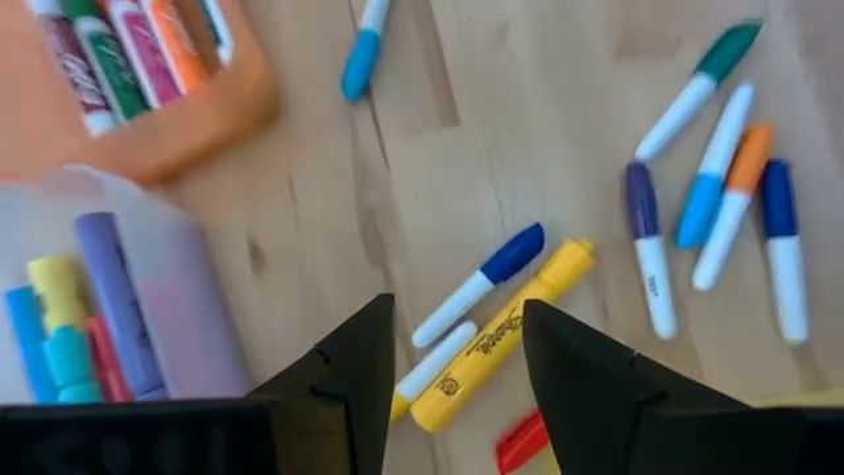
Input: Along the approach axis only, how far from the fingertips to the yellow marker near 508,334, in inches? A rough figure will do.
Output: approximately 3 in
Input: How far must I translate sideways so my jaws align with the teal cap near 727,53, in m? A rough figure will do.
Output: right 0.14 m
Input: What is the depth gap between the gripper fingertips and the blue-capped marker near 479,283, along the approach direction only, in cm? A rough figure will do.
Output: approximately 10 cm
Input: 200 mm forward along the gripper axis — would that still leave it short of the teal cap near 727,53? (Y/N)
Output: N
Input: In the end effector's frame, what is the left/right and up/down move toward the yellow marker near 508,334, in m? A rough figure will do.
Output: right 0.03 m, down 0.06 m
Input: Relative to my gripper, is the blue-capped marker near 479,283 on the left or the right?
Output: right
